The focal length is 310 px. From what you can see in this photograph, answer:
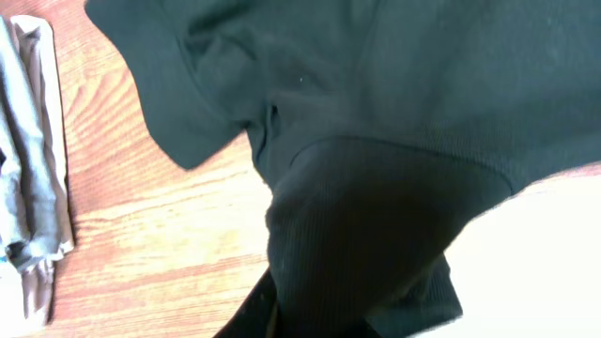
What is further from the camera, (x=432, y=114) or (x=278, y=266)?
(x=432, y=114)

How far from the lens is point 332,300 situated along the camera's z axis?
0.068 m

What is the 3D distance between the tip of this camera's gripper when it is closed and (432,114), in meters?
0.143

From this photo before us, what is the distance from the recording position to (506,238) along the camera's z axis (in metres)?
0.202

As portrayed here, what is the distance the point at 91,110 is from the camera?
0.956ft

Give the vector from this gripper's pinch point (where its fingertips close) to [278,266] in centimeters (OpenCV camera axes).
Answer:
(-0.6, -0.6, -0.7)

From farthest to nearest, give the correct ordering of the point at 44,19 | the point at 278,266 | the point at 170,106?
the point at 44,19 → the point at 170,106 → the point at 278,266

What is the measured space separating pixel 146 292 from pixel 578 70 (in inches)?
14.01

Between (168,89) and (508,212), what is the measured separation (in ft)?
0.898

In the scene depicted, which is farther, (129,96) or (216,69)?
(129,96)

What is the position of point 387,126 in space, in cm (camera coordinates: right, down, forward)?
(5.5, -2.8, 19.5)

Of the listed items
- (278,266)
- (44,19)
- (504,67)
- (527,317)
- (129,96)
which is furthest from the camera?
(44,19)

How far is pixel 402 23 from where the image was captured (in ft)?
0.648

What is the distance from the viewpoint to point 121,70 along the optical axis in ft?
0.927

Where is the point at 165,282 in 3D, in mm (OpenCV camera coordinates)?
(-121, 100, 270)

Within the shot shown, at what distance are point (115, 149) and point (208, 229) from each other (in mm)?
120

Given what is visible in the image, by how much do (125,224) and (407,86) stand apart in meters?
0.268

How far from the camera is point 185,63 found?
25.1 centimetres

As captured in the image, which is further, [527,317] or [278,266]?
[527,317]

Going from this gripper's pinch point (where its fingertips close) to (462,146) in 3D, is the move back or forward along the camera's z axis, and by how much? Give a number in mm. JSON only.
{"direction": "forward", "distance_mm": 86}

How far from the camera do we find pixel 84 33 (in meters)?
0.294

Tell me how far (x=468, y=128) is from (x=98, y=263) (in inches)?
13.15

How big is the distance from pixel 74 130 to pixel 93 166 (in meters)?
0.042

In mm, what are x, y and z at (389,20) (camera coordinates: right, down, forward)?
(58, -100, 201)

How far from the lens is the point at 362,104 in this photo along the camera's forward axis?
0.673ft

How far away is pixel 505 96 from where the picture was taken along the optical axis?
178mm

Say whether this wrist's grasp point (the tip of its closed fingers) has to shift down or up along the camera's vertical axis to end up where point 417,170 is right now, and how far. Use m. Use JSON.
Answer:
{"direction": "up", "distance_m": 0.034}
